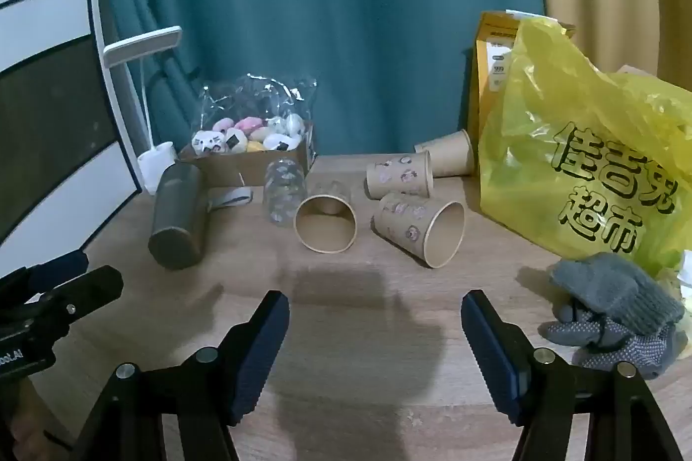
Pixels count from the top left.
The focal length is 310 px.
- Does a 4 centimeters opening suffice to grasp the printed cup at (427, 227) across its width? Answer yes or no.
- no
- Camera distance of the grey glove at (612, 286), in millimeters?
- about 203 millimeters
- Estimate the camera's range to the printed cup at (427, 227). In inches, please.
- about 11.4 inches
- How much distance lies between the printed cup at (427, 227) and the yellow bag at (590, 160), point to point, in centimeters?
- about 20.8 centimeters
